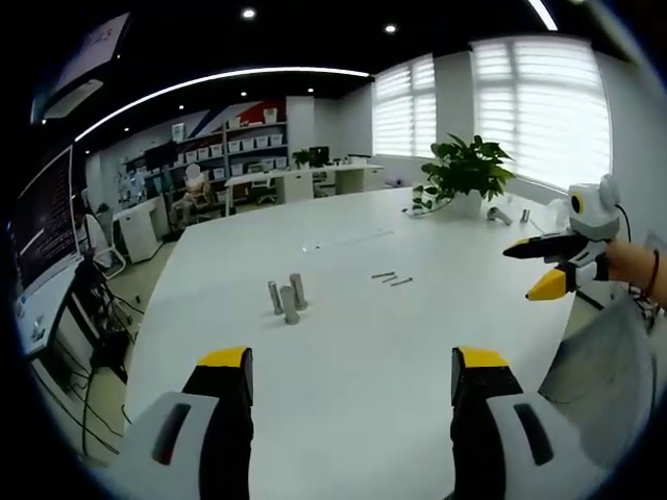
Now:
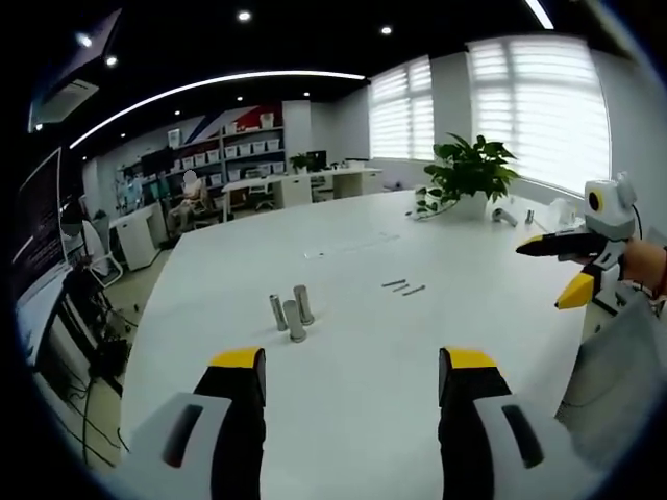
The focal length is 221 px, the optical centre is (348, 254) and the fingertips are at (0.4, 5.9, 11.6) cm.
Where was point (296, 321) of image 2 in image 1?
[291, 306]
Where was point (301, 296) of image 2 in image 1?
[296, 283]
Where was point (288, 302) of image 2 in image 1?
[284, 288]
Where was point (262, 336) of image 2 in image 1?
[259, 319]
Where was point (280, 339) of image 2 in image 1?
[276, 322]
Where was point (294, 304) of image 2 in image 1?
[289, 290]
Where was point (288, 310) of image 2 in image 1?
[284, 296]
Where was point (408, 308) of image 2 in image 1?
[397, 299]
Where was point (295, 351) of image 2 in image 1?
[290, 334]
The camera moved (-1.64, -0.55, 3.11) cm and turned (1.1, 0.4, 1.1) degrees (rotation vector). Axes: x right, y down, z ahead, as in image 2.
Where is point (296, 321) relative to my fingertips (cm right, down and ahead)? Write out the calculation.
Same point in image 1: (291, 306)
Lens distortion: small
With the camera's turn undone = (291, 306) rotated by (-1.1, -0.4, -1.1) degrees = (290, 312)
Parallax in y = 312 − 321 = -9 px, too small to triangulate
Estimated depth ≈ 29.2 cm
Right of the camera ≈ -7.3 cm
Down from the camera ≈ 9.4 cm
Offset = (right, down, depth) − fingertips = (-7.3, 9.4, 29.2) − (0.4, 5.9, 11.6) = (-7.7, 3.5, 17.6) cm
Between the fingers? no
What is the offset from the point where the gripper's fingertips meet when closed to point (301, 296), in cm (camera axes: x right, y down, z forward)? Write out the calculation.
Same point in image 1: (296, 283)
Lens distortion: small
With the camera's turn undone = (296, 283) rotated by (-1.1, -0.4, -1.1) degrees = (295, 288)
Parallax in y = 288 − 296 = -8 px, too small to triangulate
Estimated depth ≈ 31.5 cm
Right of the camera ≈ -6.9 cm
Down from the camera ≈ 6.2 cm
Offset = (right, down, depth) − fingertips = (-6.9, 6.2, 31.5) − (0.4, 5.9, 11.6) = (-7.3, 0.3, 19.9) cm
Between the fingers? no
